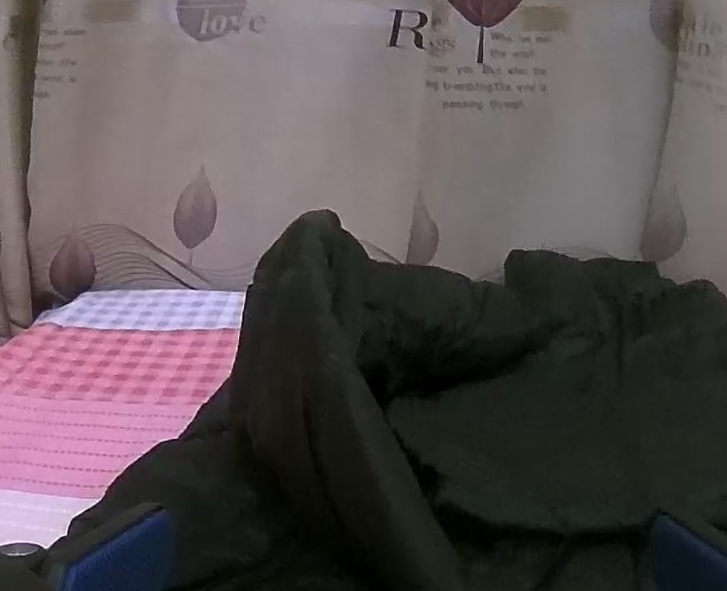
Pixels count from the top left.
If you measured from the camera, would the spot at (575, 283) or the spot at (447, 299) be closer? The spot at (447, 299).
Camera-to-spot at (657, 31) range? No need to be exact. Estimated at 25 inches.
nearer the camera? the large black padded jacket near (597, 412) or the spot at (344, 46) The large black padded jacket near (597, 412) sits closer.
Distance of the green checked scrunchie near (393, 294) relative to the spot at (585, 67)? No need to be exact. I can't spot any green checked scrunchie.
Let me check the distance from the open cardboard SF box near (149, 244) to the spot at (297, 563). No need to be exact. I can't find the open cardboard SF box in this picture.
